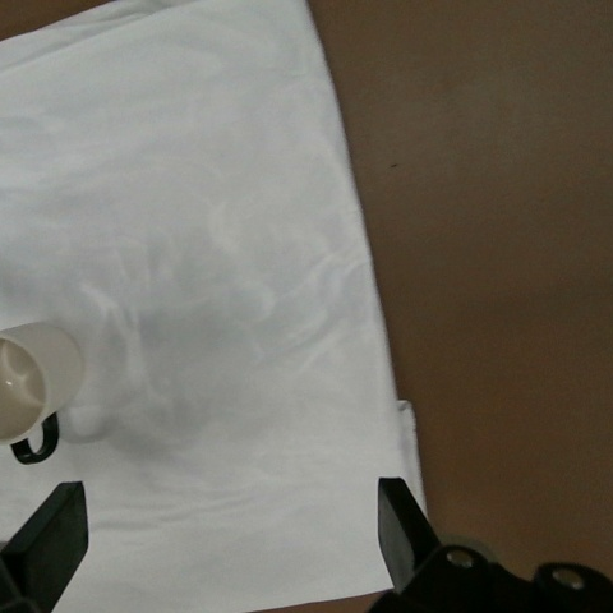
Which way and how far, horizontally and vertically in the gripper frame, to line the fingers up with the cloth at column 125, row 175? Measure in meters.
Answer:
0.114 to the left, then 0.147 up
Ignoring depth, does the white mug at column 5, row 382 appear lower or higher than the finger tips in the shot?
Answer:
higher
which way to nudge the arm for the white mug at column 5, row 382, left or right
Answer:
left
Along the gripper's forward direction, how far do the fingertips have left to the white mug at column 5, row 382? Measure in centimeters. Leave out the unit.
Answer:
29.0
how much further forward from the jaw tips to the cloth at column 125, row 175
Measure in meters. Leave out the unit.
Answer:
0.306
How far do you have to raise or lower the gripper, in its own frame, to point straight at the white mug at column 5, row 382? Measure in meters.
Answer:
0.042 down
